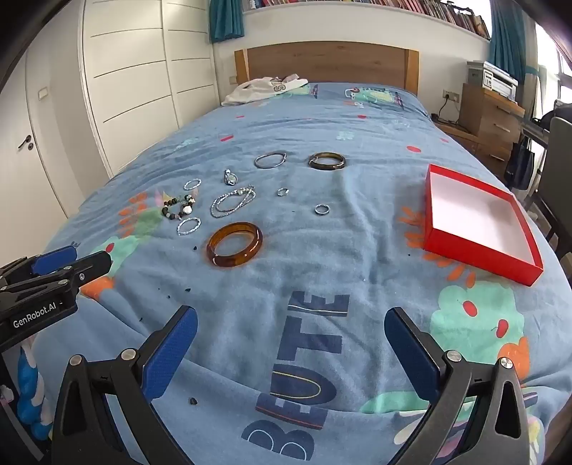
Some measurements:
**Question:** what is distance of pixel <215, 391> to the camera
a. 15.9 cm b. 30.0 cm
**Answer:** a

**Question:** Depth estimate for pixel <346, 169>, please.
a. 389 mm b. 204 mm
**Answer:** a

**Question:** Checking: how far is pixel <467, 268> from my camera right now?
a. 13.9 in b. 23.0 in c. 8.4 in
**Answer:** c

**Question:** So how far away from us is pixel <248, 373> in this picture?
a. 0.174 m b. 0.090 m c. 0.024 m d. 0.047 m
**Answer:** a

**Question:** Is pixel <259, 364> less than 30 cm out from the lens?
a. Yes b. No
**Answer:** a

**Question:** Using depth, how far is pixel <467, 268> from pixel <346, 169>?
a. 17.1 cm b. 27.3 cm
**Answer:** b

